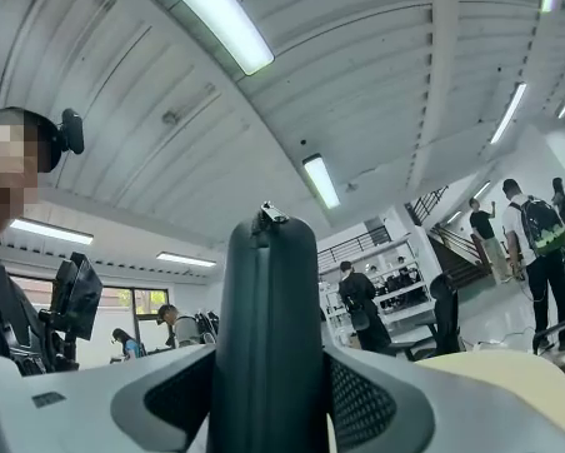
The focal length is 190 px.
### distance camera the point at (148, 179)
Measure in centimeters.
177.9cm.

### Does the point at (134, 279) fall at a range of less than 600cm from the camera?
Yes.

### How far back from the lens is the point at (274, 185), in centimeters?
260.8cm.

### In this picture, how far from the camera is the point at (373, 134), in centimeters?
223.2cm.

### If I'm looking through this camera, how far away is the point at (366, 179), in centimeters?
310.7cm.

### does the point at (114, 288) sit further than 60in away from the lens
Yes.

